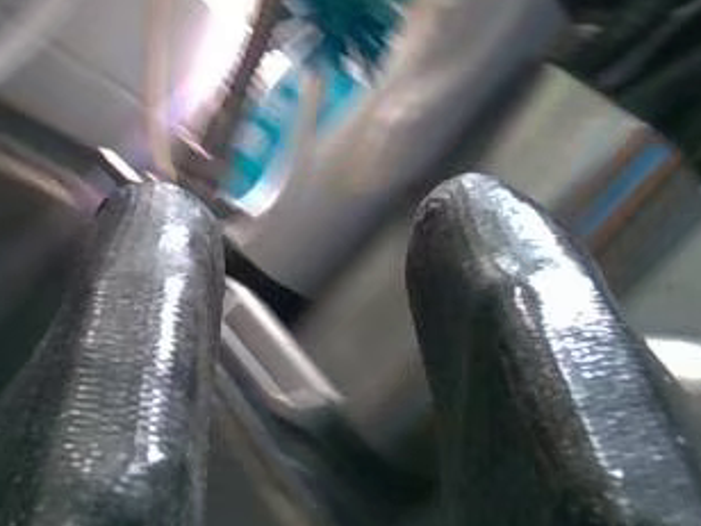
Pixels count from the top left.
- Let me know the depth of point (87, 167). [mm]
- Depth: 513 mm.
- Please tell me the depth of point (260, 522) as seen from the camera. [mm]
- About 407 mm from the camera.
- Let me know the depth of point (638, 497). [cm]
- Roughly 6.0 cm.
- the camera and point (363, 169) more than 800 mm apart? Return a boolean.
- False
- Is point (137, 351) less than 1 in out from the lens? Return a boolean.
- False
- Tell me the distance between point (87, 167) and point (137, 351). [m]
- Around 0.471 m, point to point.
